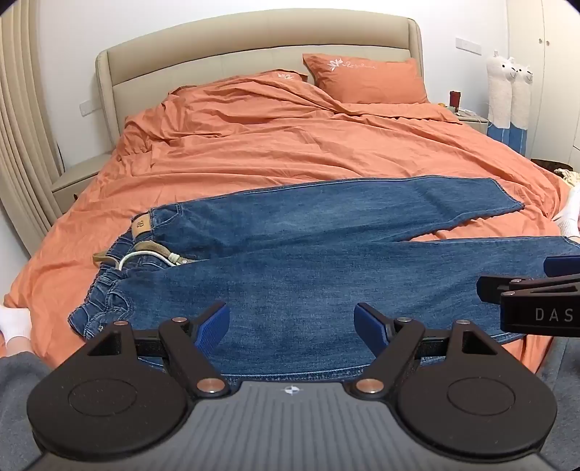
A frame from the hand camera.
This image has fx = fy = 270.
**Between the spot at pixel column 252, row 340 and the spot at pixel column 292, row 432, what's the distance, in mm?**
285 mm

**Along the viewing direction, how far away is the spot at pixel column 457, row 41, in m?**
1.291 m

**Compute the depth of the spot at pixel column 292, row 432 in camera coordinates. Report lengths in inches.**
1.8 in

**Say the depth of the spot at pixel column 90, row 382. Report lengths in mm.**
49 mm

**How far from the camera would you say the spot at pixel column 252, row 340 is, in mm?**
314 mm

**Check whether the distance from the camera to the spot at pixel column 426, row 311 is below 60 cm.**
yes

